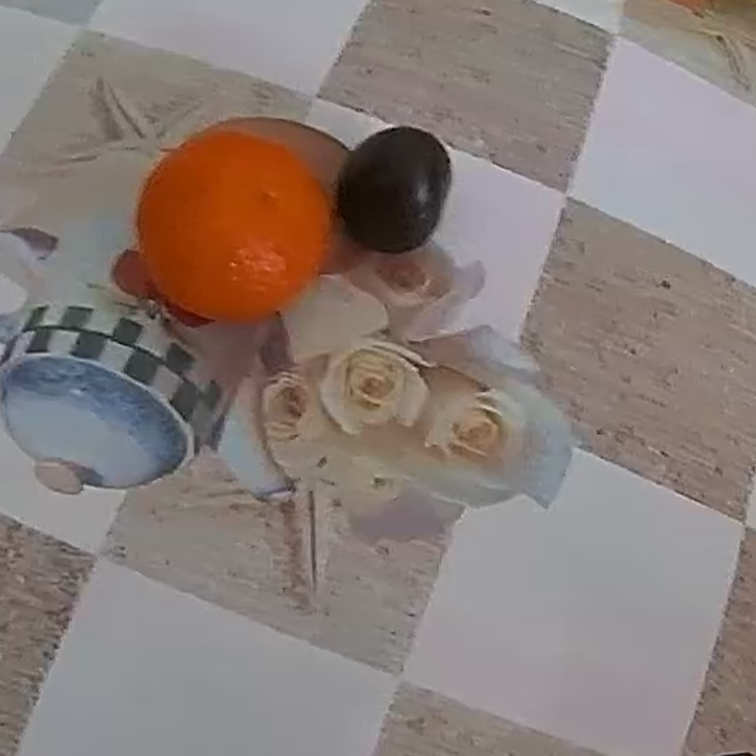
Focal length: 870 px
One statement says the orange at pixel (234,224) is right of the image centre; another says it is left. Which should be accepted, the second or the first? The second.
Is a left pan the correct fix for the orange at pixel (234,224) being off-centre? Yes.
